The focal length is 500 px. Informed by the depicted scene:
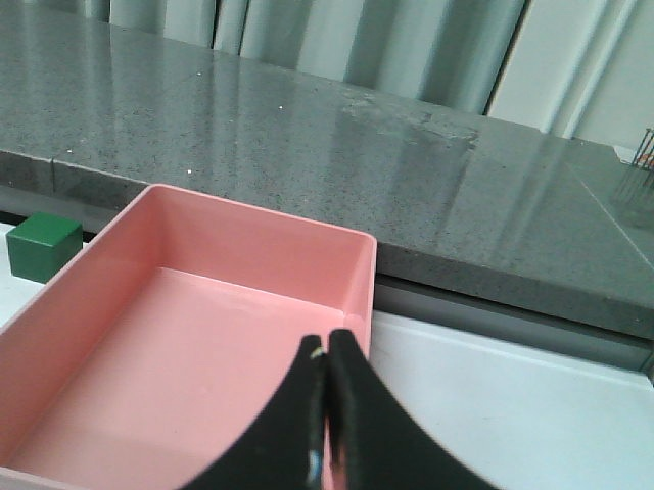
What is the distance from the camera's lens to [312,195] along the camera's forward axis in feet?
1.952

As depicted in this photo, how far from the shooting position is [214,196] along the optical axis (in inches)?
20.38

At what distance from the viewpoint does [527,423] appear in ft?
1.588

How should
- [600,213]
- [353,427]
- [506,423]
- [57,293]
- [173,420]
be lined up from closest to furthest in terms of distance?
[353,427] < [57,293] < [173,420] < [506,423] < [600,213]

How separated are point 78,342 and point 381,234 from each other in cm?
30.8

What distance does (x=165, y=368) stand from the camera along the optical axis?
443 millimetres

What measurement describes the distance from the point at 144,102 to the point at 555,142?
79.7cm

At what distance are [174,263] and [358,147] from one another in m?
0.347

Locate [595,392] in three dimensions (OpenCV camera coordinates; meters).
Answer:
(0.283, 0.170, 0.541)

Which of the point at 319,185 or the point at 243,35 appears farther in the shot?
the point at 243,35

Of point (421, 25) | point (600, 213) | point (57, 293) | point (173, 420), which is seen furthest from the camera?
point (421, 25)

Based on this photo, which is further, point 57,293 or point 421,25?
point 421,25

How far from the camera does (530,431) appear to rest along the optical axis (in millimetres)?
476

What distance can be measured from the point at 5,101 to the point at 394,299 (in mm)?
549

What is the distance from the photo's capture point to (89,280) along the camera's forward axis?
1.371 feet

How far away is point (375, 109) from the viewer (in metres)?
0.977

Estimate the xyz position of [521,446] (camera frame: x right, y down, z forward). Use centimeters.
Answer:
(17.3, 19.3, 45.8)

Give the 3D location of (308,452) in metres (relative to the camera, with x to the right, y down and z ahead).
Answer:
(-0.003, 0.030, 0.069)

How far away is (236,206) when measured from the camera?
514 mm

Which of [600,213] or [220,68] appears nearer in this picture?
[600,213]

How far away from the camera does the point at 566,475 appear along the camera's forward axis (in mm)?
441

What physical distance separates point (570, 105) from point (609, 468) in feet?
2.683

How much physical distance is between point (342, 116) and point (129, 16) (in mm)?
561
